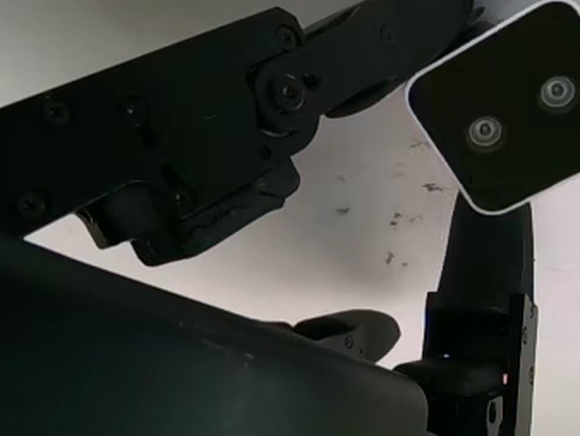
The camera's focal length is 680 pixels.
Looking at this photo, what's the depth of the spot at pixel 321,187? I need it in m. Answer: 0.211 metres
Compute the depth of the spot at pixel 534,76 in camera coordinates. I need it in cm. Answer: 12.7 centimetres
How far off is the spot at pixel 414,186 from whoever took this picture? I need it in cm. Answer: 20.8 centimetres
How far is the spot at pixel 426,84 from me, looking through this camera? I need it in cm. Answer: 13.2 centimetres
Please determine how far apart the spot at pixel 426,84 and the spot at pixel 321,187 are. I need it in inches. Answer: 3.2 inches
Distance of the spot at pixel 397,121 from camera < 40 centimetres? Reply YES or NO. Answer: YES
